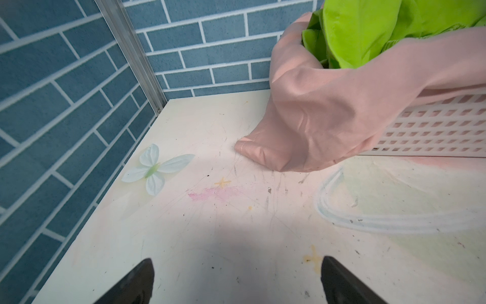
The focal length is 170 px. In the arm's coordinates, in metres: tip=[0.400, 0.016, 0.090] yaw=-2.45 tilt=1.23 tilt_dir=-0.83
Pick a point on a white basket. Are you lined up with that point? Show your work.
White basket: at (434, 129)
Spot straight below the gripper: (246, 294)
Gap right in the image ~ 0.204 m
Gap up in the image ~ 0.117 m
Image right, in the arm's axes = (cos(yaw), sin(yaw)) = (cos(-2.45), sin(-2.45)) = (-0.770, -0.638)
Image up, in the arm's axes = (-sin(yaw), cos(yaw)) = (0.638, -0.770)
Move = gap right * image right + gap up * image up = 0.204 * (-0.770, -0.638) + 0.117 * (0.638, -0.770) = (-0.082, -0.220) m
New position = tip + move = (0.400, 0.016) + (-0.082, -0.220) = (0.318, -0.204) m
Distance to move = sqrt((-0.082)**2 + (-0.220)**2) = 0.235 m
Lined up (within 0.02 m)? 0.235 >= 0.02, so no
